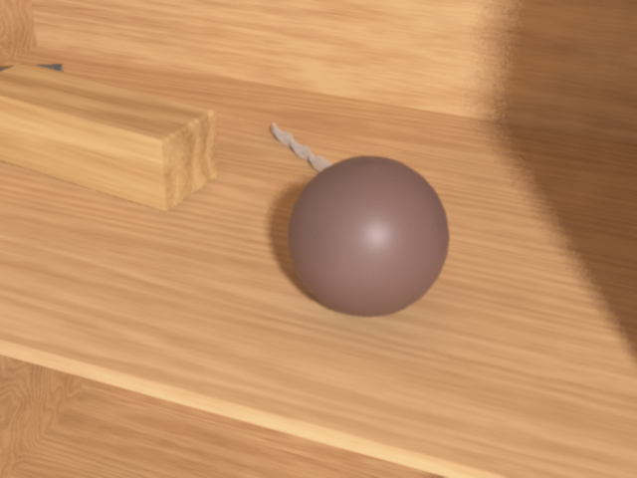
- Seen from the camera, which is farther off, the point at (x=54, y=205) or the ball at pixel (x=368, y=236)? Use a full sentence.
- Out of the point at (x=54, y=205) and the ball at pixel (x=368, y=236), the one further from the camera is the point at (x=54, y=205).
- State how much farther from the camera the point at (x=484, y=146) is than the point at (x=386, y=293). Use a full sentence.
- Measured from the camera, the point at (x=484, y=146) sits behind the point at (x=386, y=293) by 16.5 centimeters.
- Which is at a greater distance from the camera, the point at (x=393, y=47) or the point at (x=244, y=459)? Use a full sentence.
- Between the point at (x=393, y=47) and the point at (x=244, y=459), the more distant from the lens is the point at (x=244, y=459).
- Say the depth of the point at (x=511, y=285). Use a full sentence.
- The camera is separated from the point at (x=511, y=285) by 38.5 centimeters.
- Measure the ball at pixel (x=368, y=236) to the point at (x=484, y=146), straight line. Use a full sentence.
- Between the ball at pixel (x=368, y=236) and the point at (x=484, y=146), the distance is 19.4 centimeters.
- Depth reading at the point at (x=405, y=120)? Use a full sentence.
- In this image, the depth of the point at (x=405, y=120) is roughly 52.6 centimeters.
